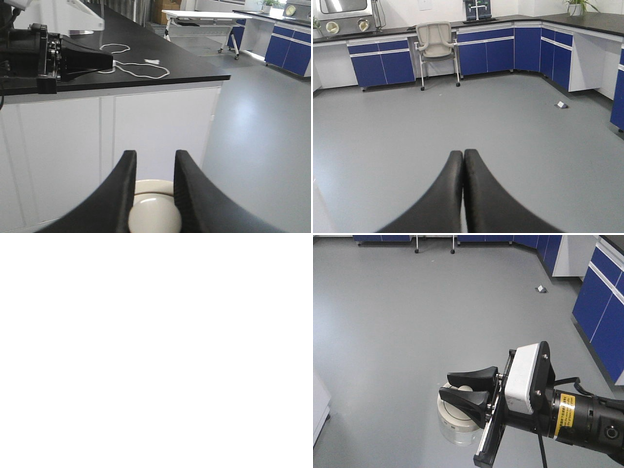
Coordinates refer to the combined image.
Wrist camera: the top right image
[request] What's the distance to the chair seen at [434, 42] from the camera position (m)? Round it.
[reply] roughly 2.98 meters
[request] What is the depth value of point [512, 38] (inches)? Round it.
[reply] roughly 128 inches
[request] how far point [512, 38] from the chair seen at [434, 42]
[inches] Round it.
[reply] roughly 41 inches
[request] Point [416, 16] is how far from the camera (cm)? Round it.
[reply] roughly 364 centimeters
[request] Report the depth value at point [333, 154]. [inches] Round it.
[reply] roughly 78 inches
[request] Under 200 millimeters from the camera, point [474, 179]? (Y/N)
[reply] Y
